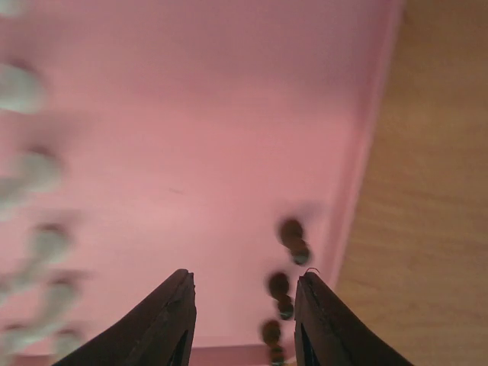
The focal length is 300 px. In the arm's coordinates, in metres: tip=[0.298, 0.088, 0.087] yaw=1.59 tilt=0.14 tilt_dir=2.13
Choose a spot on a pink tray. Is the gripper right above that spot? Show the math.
Pink tray: at (202, 122)
Going straight down, the gripper lands at: (232, 193)
Error right in the picture ≈ -0.014 m
Error up in the picture ≈ 0.039 m
Picture right, in the arm's axes = (cos(yaw), sin(yaw)) = (cos(1.59), sin(1.59)) = (-0.019, 1.000)
Picture up, in the arm's axes = (-sin(yaw), cos(yaw)) = (-1.000, -0.019)
Move = error right × picture right + error up × picture up = -0.014 × (-0.019, 1.000) + 0.039 × (-1.000, -0.019) = (-0.039, -0.015) m
Target = tip + move = (0.298, 0.088) + (-0.039, -0.015) = (0.259, 0.073) m
Distance to move = √((-0.039)² + (-0.015)²) = 0.042 m
Lined up (within 0.02 m)? 0.042 ≥ 0.02, so no
